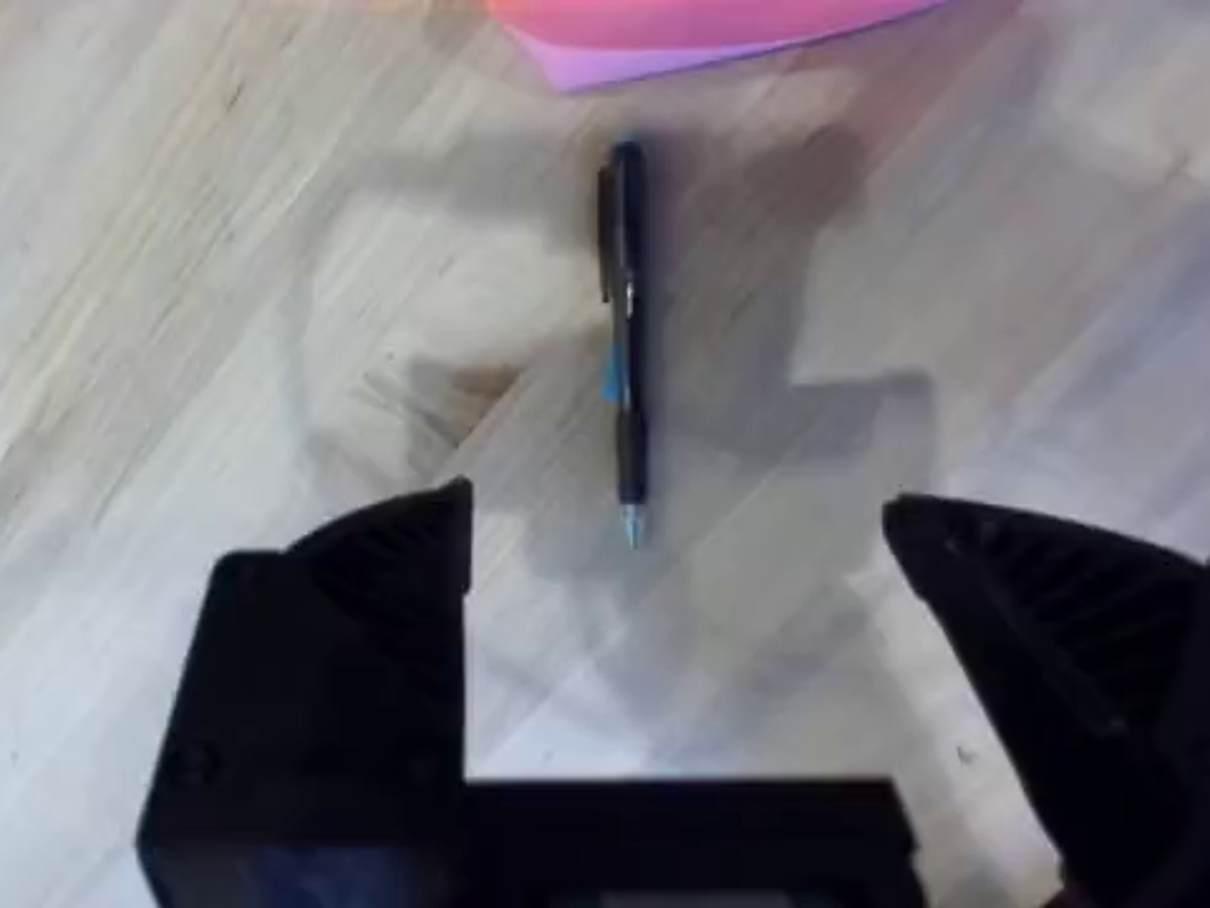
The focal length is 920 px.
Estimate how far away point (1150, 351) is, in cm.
31.7
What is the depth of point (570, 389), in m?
0.341
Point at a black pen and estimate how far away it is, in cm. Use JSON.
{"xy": [623, 341], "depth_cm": 32.9}
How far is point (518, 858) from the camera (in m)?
0.099
